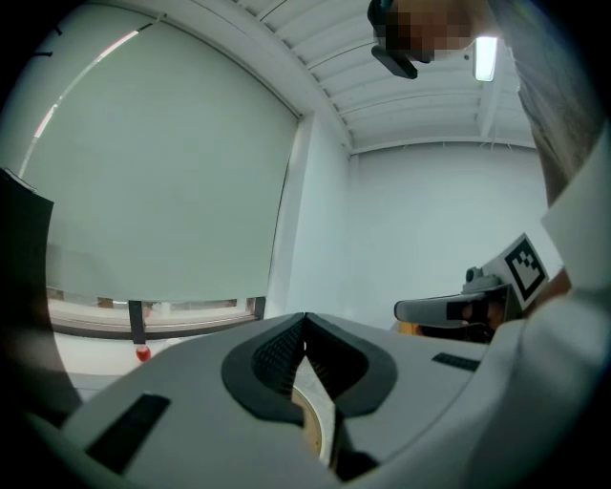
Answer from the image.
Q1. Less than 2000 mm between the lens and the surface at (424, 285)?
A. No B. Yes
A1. B

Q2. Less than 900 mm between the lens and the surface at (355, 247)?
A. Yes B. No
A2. B

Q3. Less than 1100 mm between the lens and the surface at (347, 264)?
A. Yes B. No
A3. B

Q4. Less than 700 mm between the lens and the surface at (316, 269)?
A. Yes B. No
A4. B

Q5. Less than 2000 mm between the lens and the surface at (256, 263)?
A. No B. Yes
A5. B

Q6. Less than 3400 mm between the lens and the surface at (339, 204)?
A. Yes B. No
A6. A

